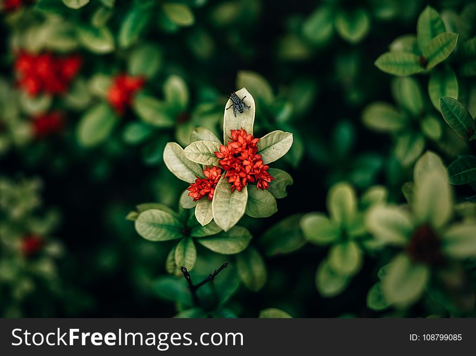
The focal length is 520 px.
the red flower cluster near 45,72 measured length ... 4.3 centimetres
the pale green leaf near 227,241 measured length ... 2.7 centimetres
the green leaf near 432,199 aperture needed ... 1.5 centimetres
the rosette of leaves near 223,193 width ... 5.3 centimetres
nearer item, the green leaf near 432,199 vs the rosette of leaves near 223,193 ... The green leaf
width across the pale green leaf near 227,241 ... 1.1 centimetres
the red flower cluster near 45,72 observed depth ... 35.8 centimetres
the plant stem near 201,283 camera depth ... 26.1 centimetres
